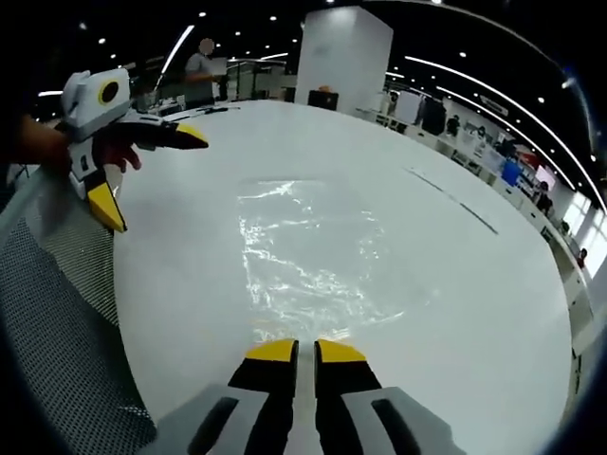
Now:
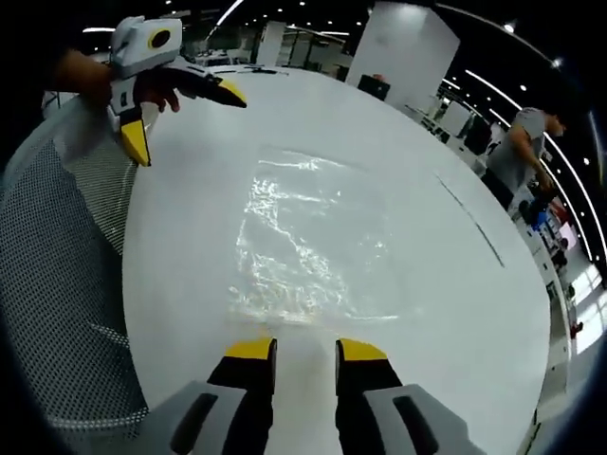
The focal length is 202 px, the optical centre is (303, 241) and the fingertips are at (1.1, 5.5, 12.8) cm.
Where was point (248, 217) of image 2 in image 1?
[244, 256]
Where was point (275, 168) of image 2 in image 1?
[256, 201]
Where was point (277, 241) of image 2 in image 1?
[283, 270]
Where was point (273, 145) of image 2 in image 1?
[247, 179]
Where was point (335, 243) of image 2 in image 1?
[333, 256]
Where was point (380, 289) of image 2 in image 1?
[394, 286]
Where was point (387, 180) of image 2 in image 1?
[364, 185]
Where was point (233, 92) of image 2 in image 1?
[192, 134]
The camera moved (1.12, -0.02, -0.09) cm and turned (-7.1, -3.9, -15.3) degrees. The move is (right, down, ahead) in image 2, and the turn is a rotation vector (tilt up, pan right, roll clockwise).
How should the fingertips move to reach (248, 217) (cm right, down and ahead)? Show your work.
Same point in image 1: (244, 256)
Lens distortion: small
With the camera's turn undone = (244, 256) rotated by (7.1, 3.9, 15.3) degrees = (260, 217)
Shift in x = 260 − 248 = 12 px
Pixels from centre = 260 − 303 = -43 px
Depth = (focal length × move right − pixels from centre × move ahead) / shift = (202 × 1.12 − (-43) × (-0.09)) / 12 = (226.24 − 3.87) / 12 = 222.37 / 12 = 18.5 cm
Right of the camera ≈ -5.2 cm
Down from the camera ≈ -2.3 cm
From the fingertips = (right, down, depth) − fingertips = (-5.2, -2.3, 18.5) − (1.1, 5.5, 12.8) = (-6.3, -7.8, 5.7) cm
Would closing now pinch that exact spot? no
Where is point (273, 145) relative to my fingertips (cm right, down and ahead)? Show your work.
Same point in image 1: (247, 179)
Lens distortion: small
With the camera's turn undone = (247, 179) rotated by (7.1, 3.9, 15.3) degrees = (281, 140)
Shift in x = 281 − 273 = 8 px, too small to triangulate
Depth ≈ 27.7 cm
Right of the camera ≈ -4.5 cm
Down from the camera ≈ -14.5 cm
From the fingertips = (right, down, depth) − fingertips = (-4.5, -14.5, 27.7) − (1.1, 5.5, 12.8) = (-5.6, -20.0, 14.9) cm
Would closing now pinch that exact spot? no
